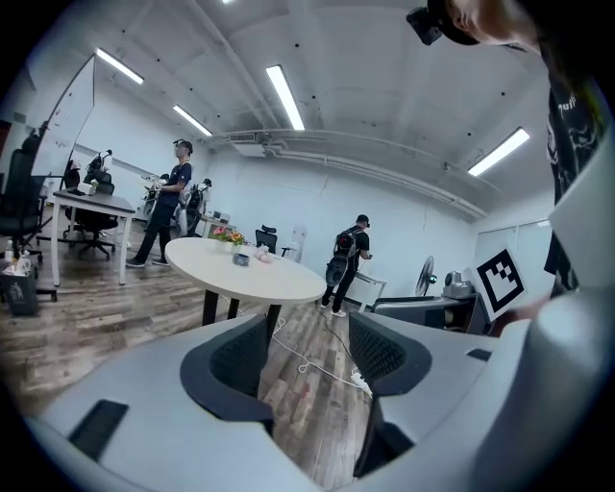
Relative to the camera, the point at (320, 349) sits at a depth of 4.3 ft.
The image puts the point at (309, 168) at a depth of 11.6 ft.
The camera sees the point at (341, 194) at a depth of 10.9 ft.
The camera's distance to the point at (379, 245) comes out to 10.0 ft.
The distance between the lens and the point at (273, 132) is 10.2 ft.
